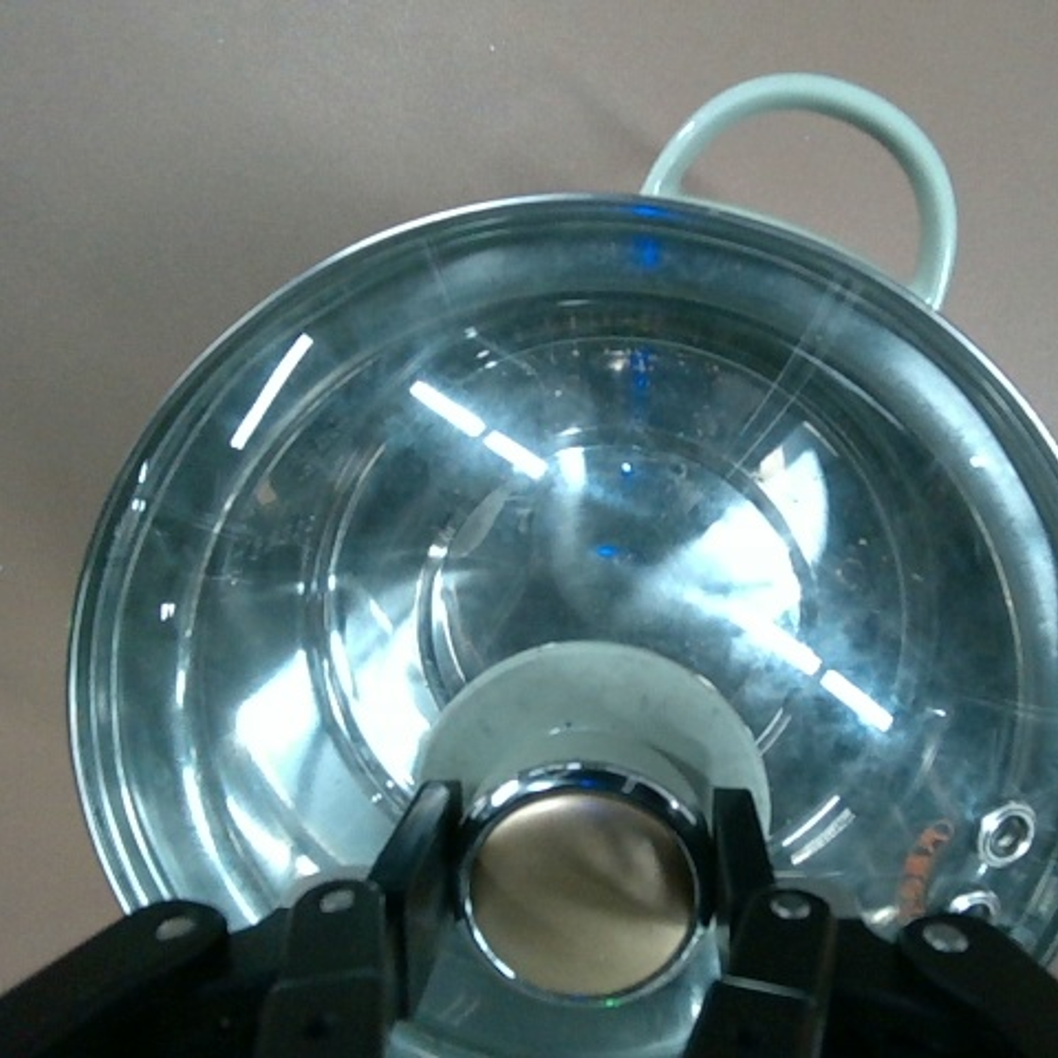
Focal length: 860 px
Not the length, the width: how wide is the shiny knob, in cm? A rough figure will do. -> 4 cm
In this picture, how far from the camera is the shiny knob, in cm? A rough figure will do. -> 14 cm
